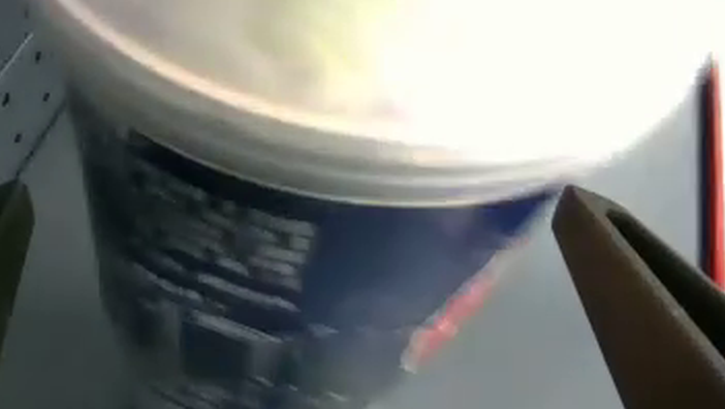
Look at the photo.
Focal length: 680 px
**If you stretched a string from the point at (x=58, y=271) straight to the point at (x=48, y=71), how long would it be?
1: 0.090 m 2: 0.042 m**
1

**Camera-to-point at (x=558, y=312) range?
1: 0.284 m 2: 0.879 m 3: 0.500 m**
1

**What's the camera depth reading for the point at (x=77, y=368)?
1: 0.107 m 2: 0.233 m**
2

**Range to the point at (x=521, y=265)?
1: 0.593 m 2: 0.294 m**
2

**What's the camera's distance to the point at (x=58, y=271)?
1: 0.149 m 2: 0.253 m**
2

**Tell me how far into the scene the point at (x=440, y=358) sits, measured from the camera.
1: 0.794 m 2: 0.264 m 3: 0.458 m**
2

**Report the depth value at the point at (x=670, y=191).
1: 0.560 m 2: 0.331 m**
2

